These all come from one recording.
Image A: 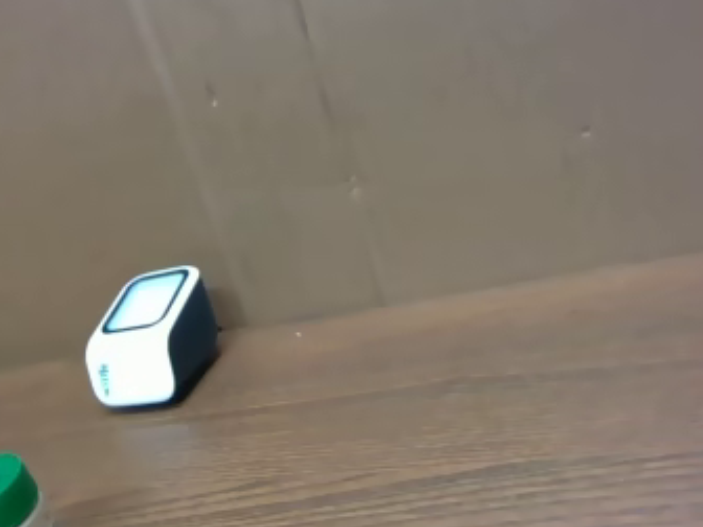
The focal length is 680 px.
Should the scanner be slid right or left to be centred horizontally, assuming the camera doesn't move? right
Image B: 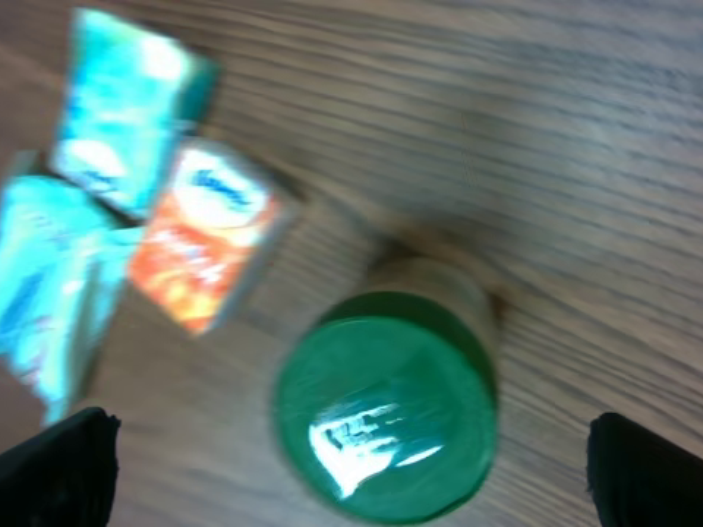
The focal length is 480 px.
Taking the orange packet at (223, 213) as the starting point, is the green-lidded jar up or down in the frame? down
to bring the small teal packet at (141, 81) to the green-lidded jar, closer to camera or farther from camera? closer
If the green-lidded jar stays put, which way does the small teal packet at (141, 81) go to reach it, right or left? right
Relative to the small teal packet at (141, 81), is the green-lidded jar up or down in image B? down
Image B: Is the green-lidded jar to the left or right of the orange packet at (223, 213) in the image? right
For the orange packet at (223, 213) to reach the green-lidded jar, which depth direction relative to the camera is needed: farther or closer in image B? closer
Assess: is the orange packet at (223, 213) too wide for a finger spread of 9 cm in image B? nope
